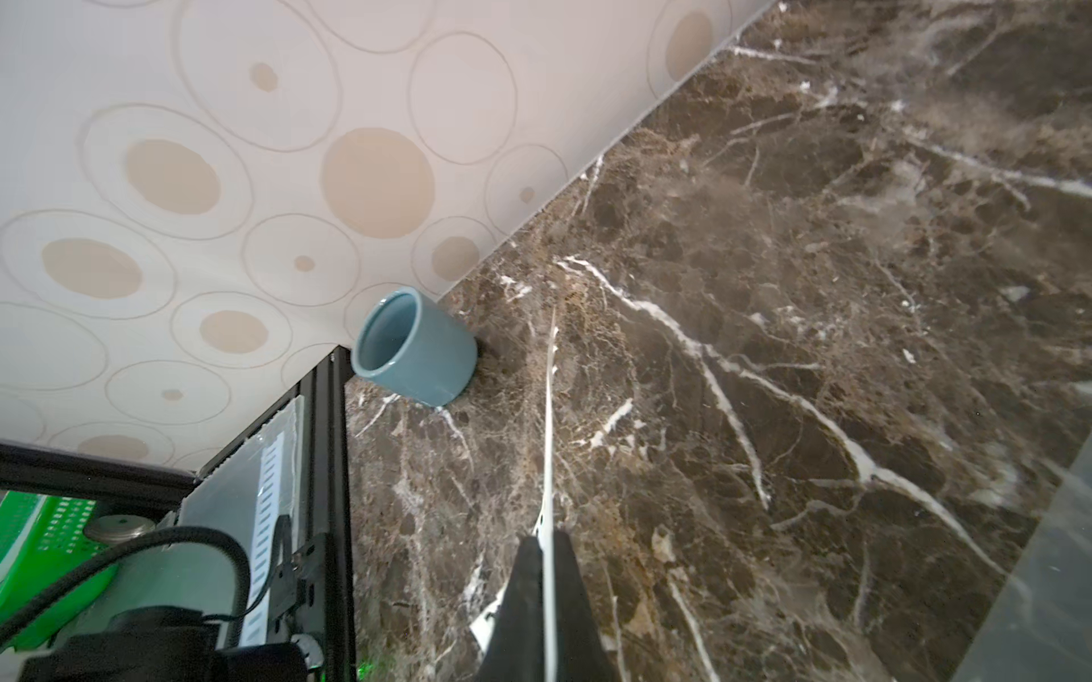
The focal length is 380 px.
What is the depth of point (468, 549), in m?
0.264
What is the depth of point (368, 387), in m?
0.409
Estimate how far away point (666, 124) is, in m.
0.350
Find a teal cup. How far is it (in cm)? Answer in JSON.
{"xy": [415, 351], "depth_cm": 28.1}
